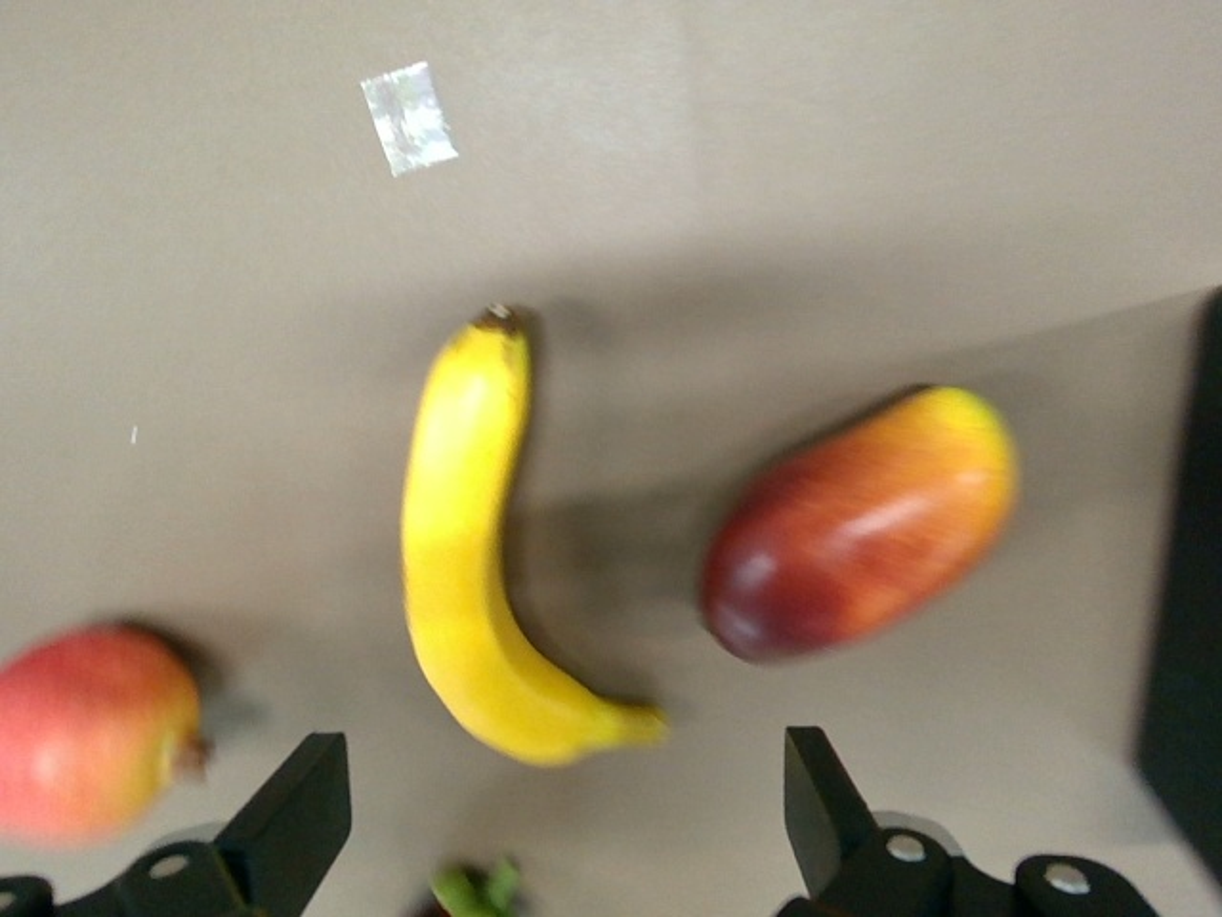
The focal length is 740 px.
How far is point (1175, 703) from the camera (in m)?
0.318
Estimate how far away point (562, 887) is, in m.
0.368
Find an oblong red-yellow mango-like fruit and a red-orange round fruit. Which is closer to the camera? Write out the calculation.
Oblong red-yellow mango-like fruit: at (858, 522), depth ≈ 23.8 cm
Red-orange round fruit: at (86, 732), depth ≈ 26.9 cm
Compare the depths: 23.8 < 26.9
Closer: oblong red-yellow mango-like fruit
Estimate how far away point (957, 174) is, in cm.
24.7
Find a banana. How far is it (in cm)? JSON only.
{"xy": [468, 553], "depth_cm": 26.2}
